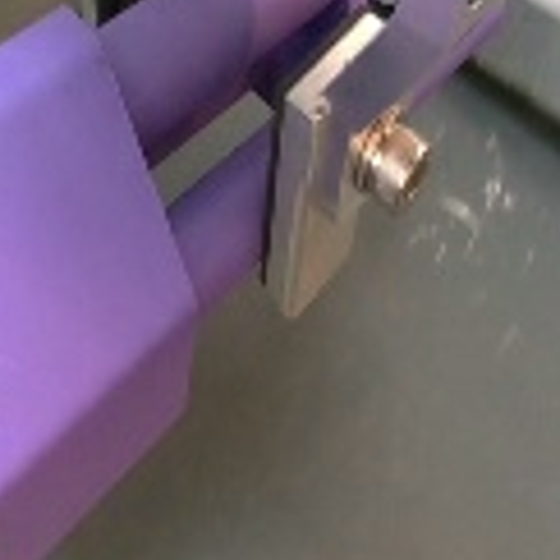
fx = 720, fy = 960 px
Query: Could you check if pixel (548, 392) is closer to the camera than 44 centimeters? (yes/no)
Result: Yes
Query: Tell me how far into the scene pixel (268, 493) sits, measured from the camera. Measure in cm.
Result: Roughly 18.6 centimeters
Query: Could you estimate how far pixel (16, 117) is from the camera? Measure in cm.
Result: Roughly 8.8 centimeters
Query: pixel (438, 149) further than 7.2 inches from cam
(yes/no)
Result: Yes
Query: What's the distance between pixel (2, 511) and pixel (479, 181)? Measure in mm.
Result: Roughly 198 millimeters
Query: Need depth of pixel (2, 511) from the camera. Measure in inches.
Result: Roughly 3.4 inches
